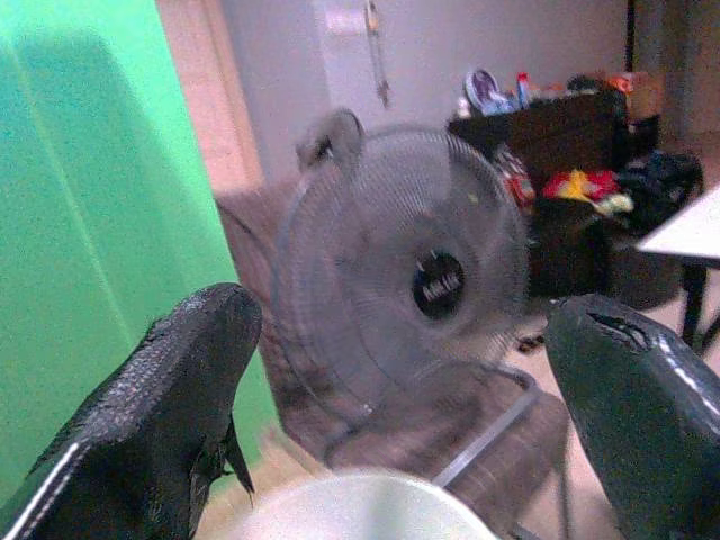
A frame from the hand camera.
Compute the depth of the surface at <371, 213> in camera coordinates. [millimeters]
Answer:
567
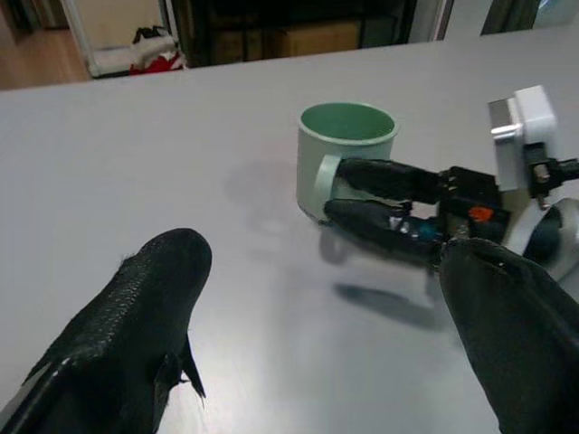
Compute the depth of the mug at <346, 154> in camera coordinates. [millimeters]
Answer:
270
